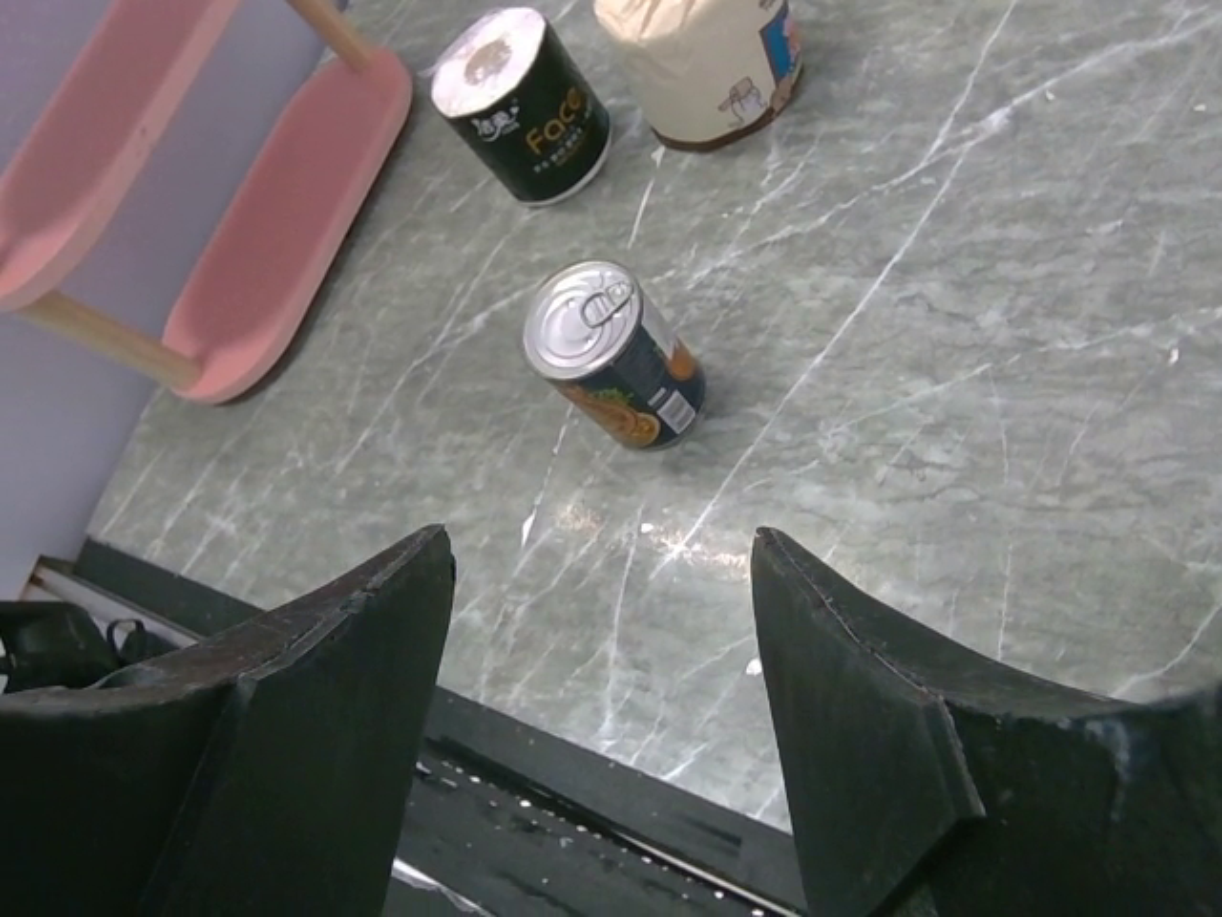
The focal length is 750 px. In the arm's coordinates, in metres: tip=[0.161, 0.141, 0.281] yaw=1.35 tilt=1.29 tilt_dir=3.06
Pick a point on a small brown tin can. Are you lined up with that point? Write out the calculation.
Small brown tin can: pixel (596, 339)
Where the gripper would land if lowered straight down: (856, 678)
Error right in the picture ≈ -0.098 m
Error up in the picture ≈ 0.166 m
Picture right, in the arm's axes = (cos(yaw), sin(yaw)) = (cos(1.35), sin(1.35)) = (0.219, 0.976)
Picture up, in the arm's axes = (-sin(yaw), cos(yaw)) = (-0.976, 0.219)
Move = error right · picture right + error up · picture up = -0.098 · (0.219, 0.976) + 0.166 · (-0.976, 0.219) = (-0.183, -0.059) m
Goal = tip + move = (0.161, 0.141) + (-0.183, -0.059) = (-0.022, 0.082) m
Distance to move = √((-0.183)² + (-0.059)²) = 0.192 m
Lined up (within 0.02 m)? 0.192 ≥ 0.02, so no
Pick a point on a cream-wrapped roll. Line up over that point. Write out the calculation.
Cream-wrapped roll: pixel (711, 65)
Where the gripper would land if lowered straight down: (856, 678)
Error right in the picture ≈ -0.039 m
Error up in the picture ≈ 0.374 m
Picture right, in the arm's axes = (cos(yaw), sin(yaw)) = (cos(1.35), sin(1.35)) = (0.219, 0.976)
Picture up, in the arm's axes = (-sin(yaw), cos(yaw)) = (-0.976, 0.219)
Move = error right · picture right + error up · picture up = -0.039 · (0.219, 0.976) + 0.374 · (-0.976, 0.219) = (-0.374, 0.044) m
Goal = tip + move = (0.161, 0.141) + (-0.374, 0.044) = (-0.213, 0.185) m
Distance to move = √((-0.374)² + 0.044²) = 0.377 m
Lined up to begin with (within 0.02 m)? 0.377 ≥ 0.02, so no
